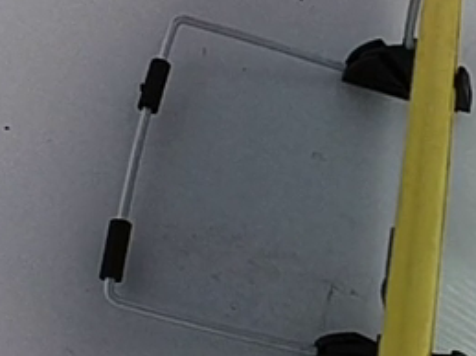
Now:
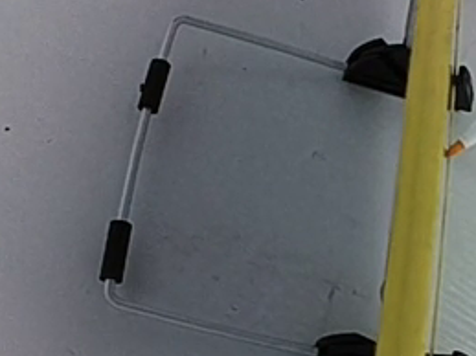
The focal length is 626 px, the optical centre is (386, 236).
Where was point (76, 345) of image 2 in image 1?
[75, 344]
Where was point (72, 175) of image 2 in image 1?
[71, 174]
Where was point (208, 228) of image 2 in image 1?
[207, 227]
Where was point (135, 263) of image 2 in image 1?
[134, 262]
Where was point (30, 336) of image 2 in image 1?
[29, 335]
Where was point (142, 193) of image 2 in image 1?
[142, 192]
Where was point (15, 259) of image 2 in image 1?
[14, 258]
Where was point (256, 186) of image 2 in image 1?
[255, 185]
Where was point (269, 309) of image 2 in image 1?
[268, 308]
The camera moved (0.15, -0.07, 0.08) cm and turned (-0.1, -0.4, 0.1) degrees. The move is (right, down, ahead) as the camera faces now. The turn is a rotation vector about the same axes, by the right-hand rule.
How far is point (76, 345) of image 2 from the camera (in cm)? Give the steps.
In image 1: (75, 344)
Lens distortion: too large to triangulate
Estimated depth ≈ 24.8 cm
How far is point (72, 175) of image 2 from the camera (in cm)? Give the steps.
In image 1: (71, 174)
Lens distortion: too large to triangulate
Estimated depth ≈ 27.3 cm
